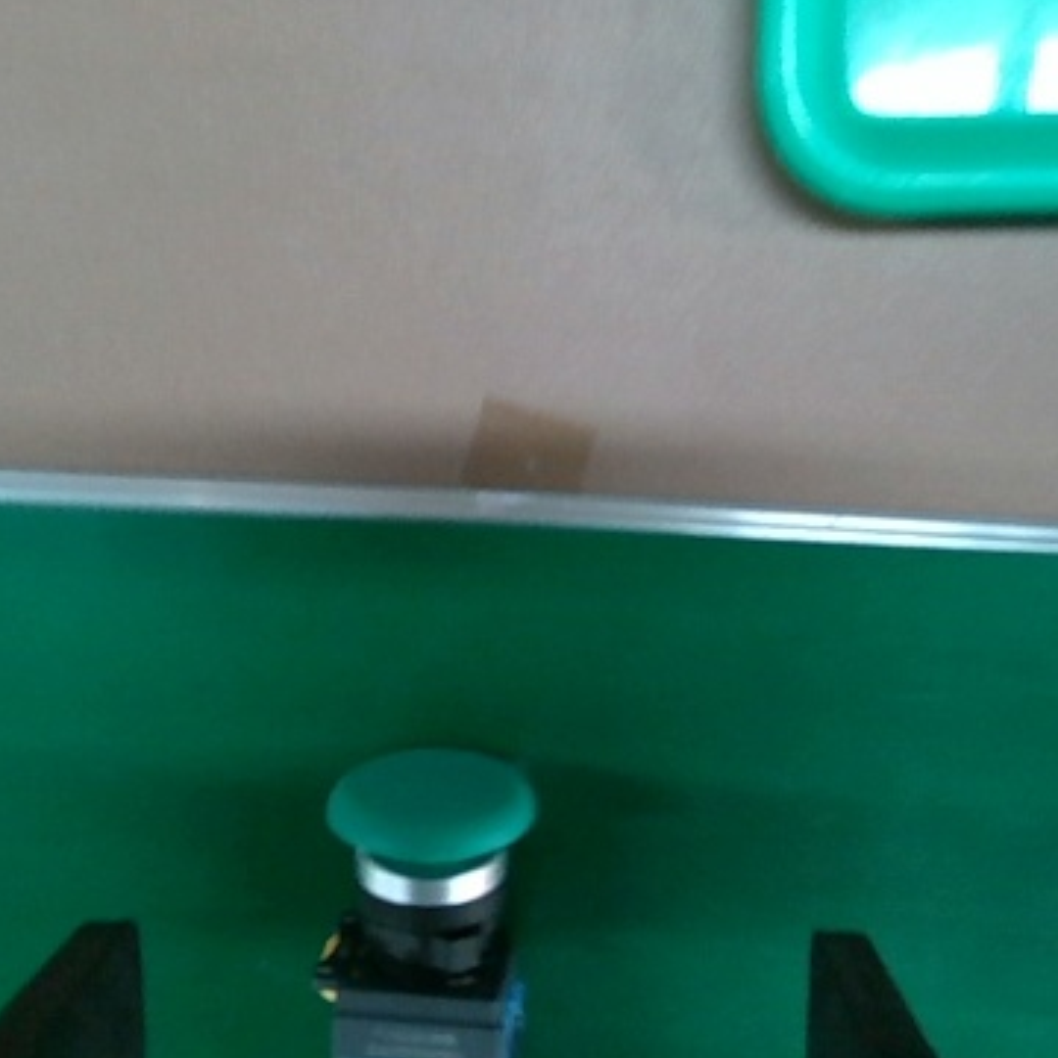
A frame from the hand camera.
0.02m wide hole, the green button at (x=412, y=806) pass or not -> No
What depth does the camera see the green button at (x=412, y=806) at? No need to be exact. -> Around 8in.
